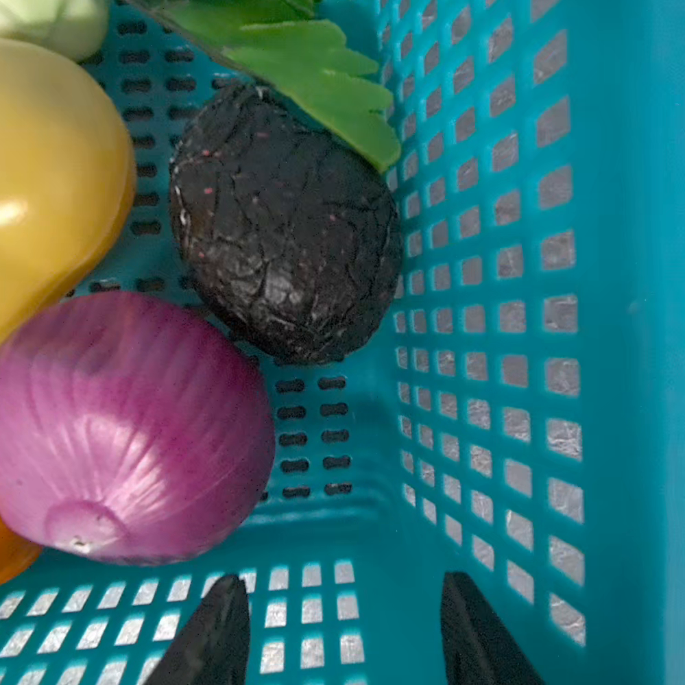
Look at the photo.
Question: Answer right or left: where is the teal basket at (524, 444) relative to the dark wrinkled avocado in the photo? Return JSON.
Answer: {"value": "right"}

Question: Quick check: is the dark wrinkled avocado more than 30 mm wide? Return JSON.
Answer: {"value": true}

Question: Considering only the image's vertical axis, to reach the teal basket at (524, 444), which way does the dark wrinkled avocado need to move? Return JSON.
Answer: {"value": "down"}

